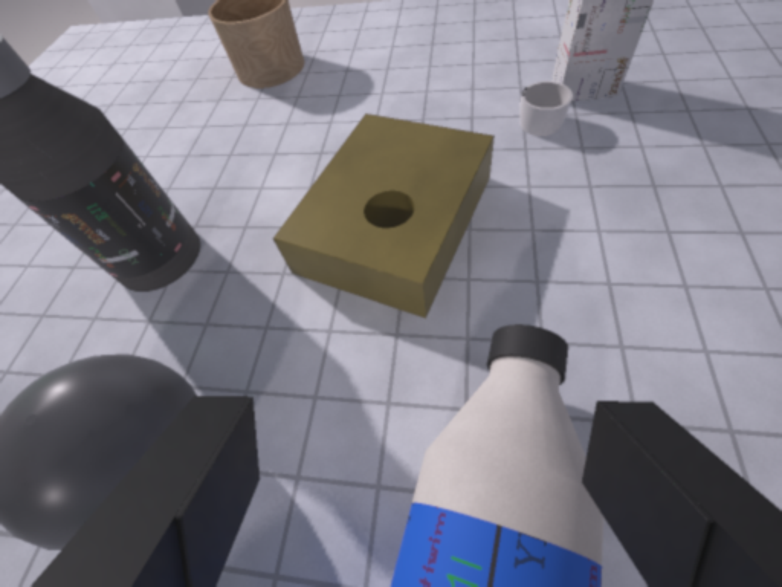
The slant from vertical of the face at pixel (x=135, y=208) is 0°.
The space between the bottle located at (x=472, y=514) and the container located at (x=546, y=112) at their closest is 0.171 metres.
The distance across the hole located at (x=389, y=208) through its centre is 0.027 metres.
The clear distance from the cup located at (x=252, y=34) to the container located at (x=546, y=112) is 0.198 metres.
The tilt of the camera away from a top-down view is 33°.
